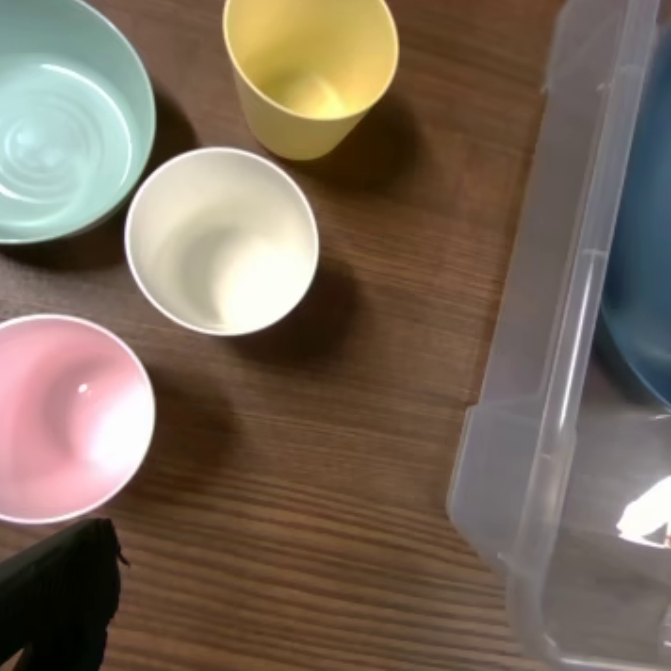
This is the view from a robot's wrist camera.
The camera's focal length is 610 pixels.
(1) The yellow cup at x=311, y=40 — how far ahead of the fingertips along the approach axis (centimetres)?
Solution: Approximately 29 centimetres.
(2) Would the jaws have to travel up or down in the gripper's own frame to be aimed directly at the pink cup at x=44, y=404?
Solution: Down.
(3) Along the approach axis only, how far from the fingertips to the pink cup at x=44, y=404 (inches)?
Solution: Approximately 7 inches.
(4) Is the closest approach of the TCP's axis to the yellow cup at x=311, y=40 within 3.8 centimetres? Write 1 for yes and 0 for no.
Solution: 0
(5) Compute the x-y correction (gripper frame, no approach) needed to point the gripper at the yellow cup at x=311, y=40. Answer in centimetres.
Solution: 6 centimetres to the left; 7 centimetres up.
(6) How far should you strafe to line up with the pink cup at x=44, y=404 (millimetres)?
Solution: 181 millimetres to the left.
